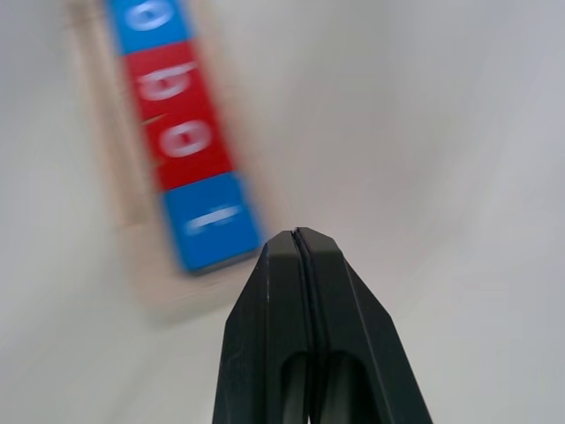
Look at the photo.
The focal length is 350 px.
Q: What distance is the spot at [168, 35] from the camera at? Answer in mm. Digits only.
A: 144
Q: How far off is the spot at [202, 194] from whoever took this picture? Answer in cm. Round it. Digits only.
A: 13
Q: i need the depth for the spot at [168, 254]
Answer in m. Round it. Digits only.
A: 0.13
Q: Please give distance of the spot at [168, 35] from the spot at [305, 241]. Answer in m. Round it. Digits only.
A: 0.11
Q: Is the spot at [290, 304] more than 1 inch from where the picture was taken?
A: yes
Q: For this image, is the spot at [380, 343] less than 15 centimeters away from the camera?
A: yes
